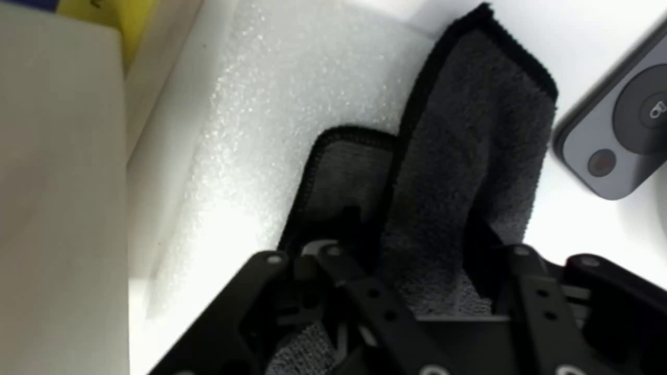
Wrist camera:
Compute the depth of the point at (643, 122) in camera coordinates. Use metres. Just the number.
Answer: 0.169
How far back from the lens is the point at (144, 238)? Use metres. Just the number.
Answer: 0.180
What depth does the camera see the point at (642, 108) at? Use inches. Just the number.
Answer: 6.6
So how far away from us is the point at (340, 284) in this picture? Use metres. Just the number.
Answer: 0.102
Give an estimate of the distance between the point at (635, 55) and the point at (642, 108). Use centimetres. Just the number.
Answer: 2.3
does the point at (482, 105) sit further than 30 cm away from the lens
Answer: No.
